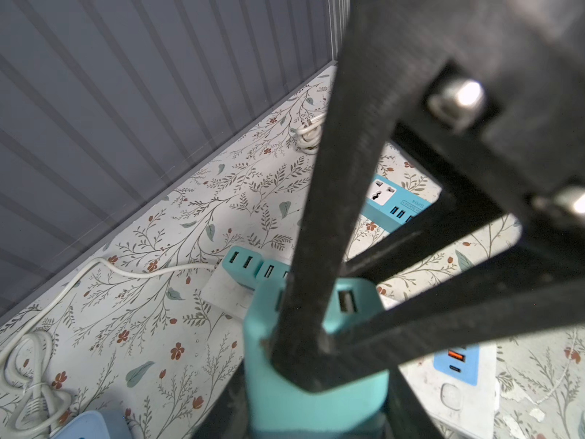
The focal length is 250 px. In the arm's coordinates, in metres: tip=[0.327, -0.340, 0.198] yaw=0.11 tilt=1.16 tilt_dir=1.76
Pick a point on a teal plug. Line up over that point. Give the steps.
Teal plug: pixel (289, 412)
Going straight down, the gripper lands at: (313, 362)
Offset right in the image ≈ -0.003 m
Offset up in the image ≈ -0.016 m
Image right, in the arm's axes = (cos(yaw), sin(yaw)) = (cos(0.11), sin(0.11)) = (0.994, 0.110)
Image up, in the arm's axes = (-sin(yaw), cos(yaw)) = (-0.110, 0.994)
Move = offset right × image right + offset up × image up = -0.003 × (0.994, 0.110) + (-0.016) × (-0.110, 0.994) = (-0.001, -0.016) m
Target = tip + move = (0.327, -0.340) + (-0.001, -0.016) = (0.326, -0.356) m
Length of the move = √((-0.001)² + (-0.016)²) = 0.016 m
Lined up already (within 0.02 m)? 0.016 < 0.02, so yes
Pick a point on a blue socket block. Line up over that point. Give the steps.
Blue socket block: pixel (393, 205)
Going straight down, the gripper lands at: (313, 362)
Offset right in the image ≈ 0.081 m
Offset up in the image ≈ 0.193 m
Image right, in the arm's axes = (cos(yaw), sin(yaw)) = (cos(0.11), sin(0.11)) = (0.994, 0.110)
Image up, in the arm's axes = (-sin(yaw), cos(yaw)) = (-0.110, 0.994)
Move = offset right × image right + offset up × image up = 0.081 × (0.994, 0.110) + 0.193 × (-0.110, 0.994) = (0.059, 0.201) m
Target = tip + move = (0.327, -0.340) + (0.059, 0.201) = (0.386, -0.139) m
Length of the move = √(0.059² + 0.201²) = 0.209 m
Lined up already (within 0.02 m)? 0.209 ≥ 0.02, so no
